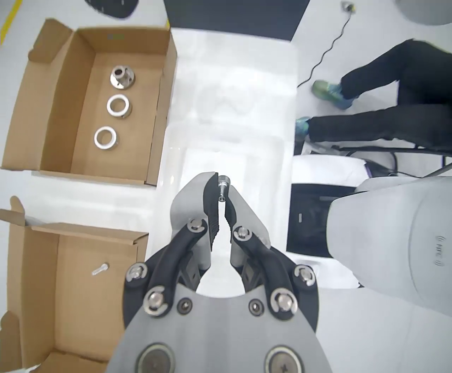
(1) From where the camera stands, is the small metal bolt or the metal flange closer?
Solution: Looks like the small metal bolt.
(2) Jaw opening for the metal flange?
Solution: 55 millimetres
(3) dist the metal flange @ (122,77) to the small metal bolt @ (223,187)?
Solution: The distance is about 394 millimetres.
